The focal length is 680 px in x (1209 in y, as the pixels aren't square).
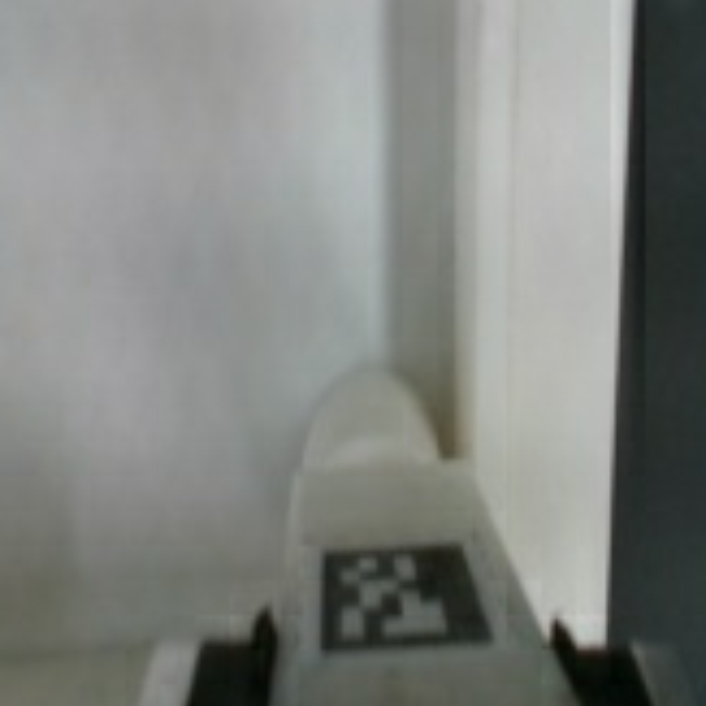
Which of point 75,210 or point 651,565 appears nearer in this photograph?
point 75,210

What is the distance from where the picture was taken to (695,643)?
17.4 centimetres

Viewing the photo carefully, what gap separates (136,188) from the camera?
0.149 meters

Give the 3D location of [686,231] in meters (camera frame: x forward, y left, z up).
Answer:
(0.157, -0.078, 0.016)

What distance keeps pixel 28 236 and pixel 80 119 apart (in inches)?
0.73

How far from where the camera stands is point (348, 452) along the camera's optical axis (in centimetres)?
13.4

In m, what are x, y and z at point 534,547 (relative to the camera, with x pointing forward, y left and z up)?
(0.137, -0.037, -0.022)

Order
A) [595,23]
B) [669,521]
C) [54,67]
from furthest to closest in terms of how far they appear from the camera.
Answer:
[669,521], [54,67], [595,23]

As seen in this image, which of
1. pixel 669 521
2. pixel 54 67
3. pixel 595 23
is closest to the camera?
pixel 595 23

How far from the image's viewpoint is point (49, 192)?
14.9cm

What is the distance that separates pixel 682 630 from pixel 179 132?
5.52 inches

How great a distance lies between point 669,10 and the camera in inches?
5.87

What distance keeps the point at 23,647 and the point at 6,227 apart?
0.184ft

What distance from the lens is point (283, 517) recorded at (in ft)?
0.529

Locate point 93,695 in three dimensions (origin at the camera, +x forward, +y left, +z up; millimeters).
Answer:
(155, 57, -43)

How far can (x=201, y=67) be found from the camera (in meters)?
0.146

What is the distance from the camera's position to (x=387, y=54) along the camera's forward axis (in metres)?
0.146

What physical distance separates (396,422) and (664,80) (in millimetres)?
76

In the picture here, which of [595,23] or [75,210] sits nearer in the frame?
[595,23]

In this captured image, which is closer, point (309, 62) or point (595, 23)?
point (595, 23)

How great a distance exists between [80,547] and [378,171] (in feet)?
0.276

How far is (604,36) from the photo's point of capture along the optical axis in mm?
122

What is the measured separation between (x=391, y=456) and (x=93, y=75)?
0.253ft
